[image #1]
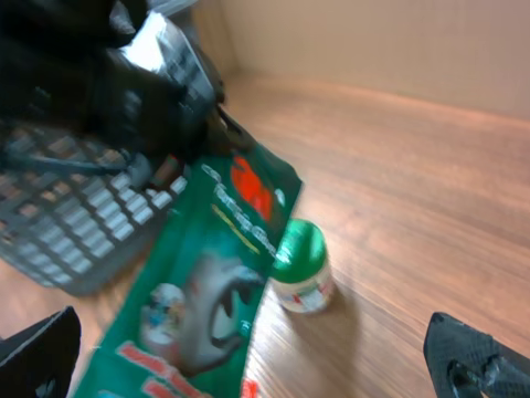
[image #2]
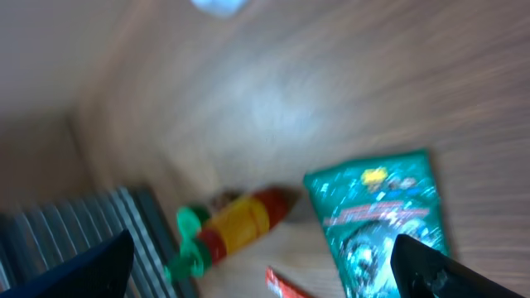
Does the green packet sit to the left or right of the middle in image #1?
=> left
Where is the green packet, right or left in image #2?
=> right
